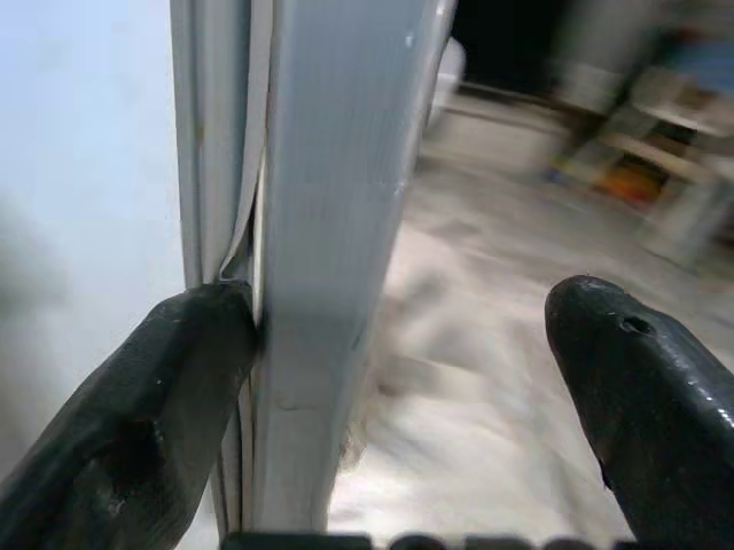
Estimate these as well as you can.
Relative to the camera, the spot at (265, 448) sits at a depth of 115 millimetres.
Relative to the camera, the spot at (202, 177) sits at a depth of 92 millimetres.
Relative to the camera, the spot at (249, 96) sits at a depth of 80 millimetres.
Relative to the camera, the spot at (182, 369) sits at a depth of 66 millimetres.
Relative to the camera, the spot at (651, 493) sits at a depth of 69 millimetres.
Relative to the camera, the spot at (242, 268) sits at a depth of 98 millimetres.
